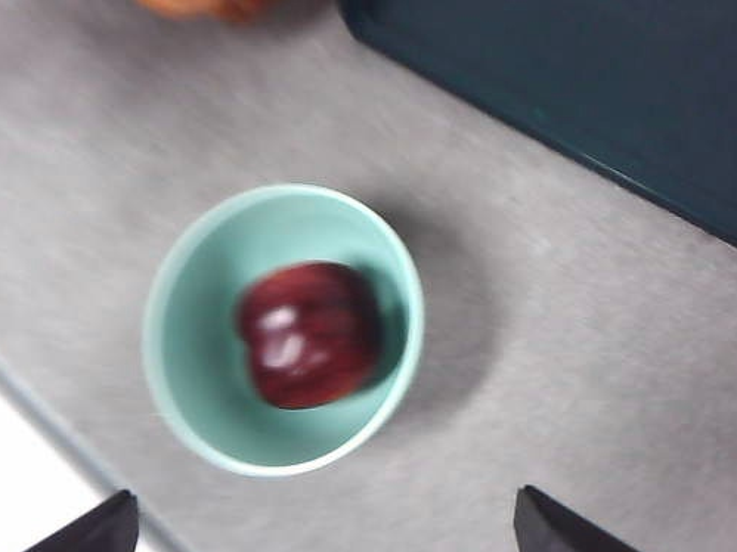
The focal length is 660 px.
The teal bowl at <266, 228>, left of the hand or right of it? left
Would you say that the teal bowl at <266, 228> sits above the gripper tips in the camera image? Yes.
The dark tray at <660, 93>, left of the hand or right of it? right
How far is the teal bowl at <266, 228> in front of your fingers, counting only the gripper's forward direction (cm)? About 19.2 cm, forward only.
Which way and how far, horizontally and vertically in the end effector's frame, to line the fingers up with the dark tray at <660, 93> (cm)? Shift 14.3 cm to the right and 7.1 cm up.
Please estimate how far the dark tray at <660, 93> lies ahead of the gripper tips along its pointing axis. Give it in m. It's 0.203 m.
